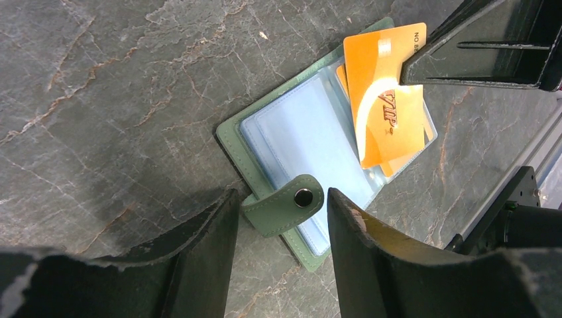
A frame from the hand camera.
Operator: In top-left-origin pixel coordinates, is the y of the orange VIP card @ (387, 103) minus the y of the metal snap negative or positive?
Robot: negative
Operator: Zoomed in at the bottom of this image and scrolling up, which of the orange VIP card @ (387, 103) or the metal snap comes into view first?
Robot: the metal snap
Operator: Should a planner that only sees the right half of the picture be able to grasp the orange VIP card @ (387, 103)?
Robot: yes
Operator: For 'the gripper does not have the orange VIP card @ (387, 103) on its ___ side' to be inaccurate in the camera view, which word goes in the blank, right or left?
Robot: right
